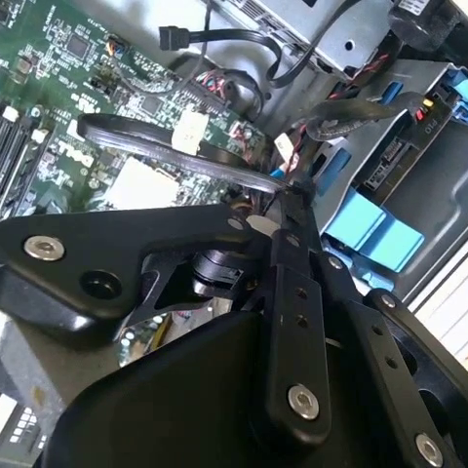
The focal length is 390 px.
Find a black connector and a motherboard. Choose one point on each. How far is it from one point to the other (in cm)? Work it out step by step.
Black connector: at (175, 38), depth ≈ 24.2 cm
Motherboard: at (45, 65), depth ≈ 26.3 cm
Gap in the image plane ≈ 9.6 cm
Depth gap = 26.3 - 24.2 = 2.1 cm
Straight-line distance = √(gap in the image plane² + depth gap²) = √(9.6² + 2.1²) = 9.8 cm
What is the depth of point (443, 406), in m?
0.091
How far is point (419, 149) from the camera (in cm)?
18.3
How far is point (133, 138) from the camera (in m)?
0.160
